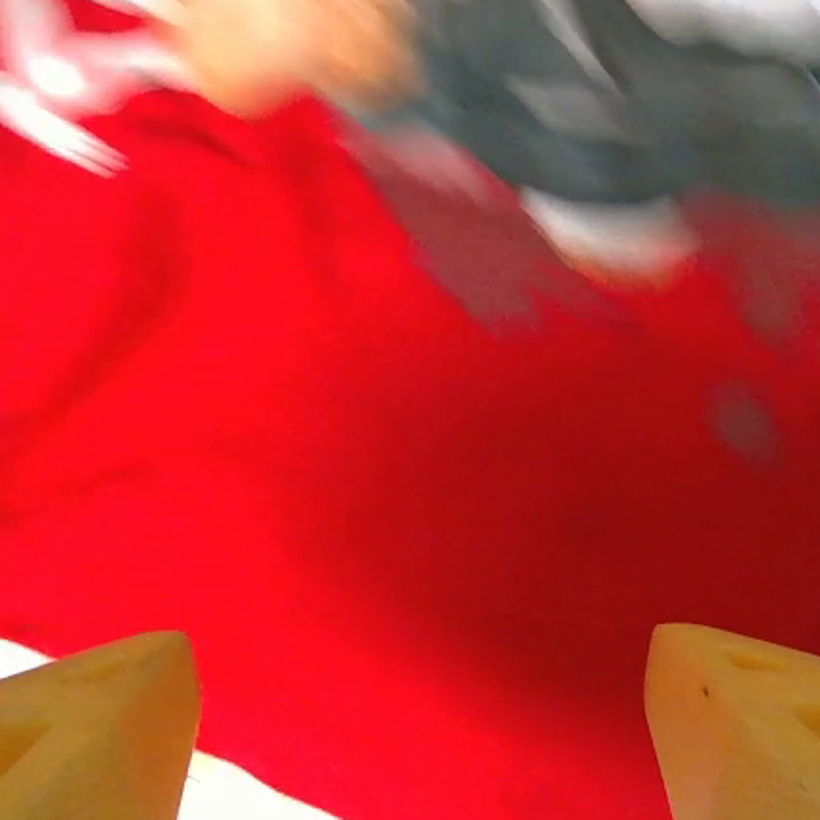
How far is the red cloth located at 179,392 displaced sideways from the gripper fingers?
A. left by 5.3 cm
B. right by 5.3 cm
A
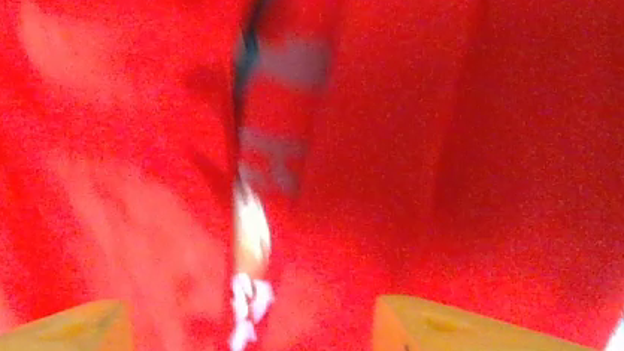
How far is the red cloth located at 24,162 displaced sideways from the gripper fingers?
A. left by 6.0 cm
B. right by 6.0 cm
A
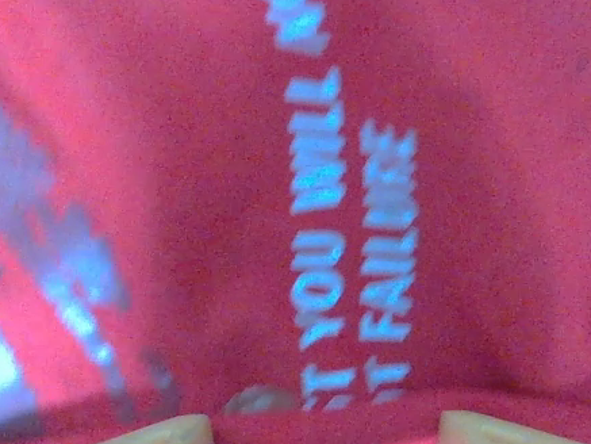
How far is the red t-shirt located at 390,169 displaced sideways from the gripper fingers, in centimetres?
right by 1.0 cm
